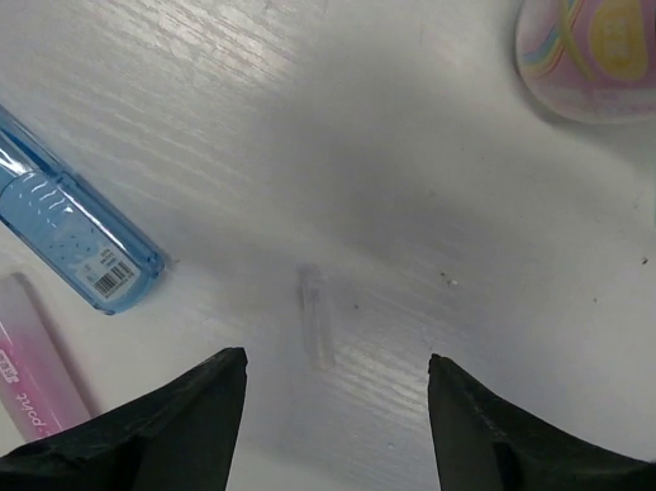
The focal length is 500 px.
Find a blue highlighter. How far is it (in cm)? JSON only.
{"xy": [50, 215], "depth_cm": 14.8}
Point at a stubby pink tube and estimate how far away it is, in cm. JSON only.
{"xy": [618, 57], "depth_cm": 10.8}
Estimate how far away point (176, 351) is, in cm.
18.2
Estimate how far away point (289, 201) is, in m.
0.166
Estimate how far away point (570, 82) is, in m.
0.130
